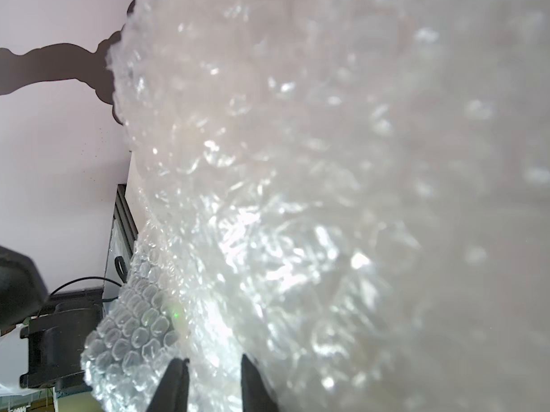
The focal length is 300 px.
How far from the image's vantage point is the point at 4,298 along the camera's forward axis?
8.4cm

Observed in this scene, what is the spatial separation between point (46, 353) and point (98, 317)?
6.3 centimetres

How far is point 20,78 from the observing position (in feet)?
1.33

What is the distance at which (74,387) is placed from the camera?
0.951ft

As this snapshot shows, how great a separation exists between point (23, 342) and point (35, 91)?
36.8 centimetres

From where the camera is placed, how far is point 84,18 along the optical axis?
420 millimetres

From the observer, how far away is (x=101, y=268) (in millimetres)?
673

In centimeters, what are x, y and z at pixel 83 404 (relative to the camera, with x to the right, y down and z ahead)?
(-40.9, 39.7, 57.8)

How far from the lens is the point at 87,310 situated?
0.33 meters

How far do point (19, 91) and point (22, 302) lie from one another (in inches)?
19.90

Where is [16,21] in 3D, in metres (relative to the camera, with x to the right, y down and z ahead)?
(-0.375, -0.252, 0.371)

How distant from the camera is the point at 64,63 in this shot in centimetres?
43.3

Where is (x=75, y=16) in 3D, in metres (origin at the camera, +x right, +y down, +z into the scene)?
(-0.307, -0.275, 0.412)

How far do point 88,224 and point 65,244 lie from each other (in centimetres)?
6.6

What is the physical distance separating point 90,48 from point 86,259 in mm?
432

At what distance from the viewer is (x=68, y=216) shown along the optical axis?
563 mm

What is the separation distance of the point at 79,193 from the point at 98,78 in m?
0.22

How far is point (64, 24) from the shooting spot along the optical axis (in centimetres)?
40.8
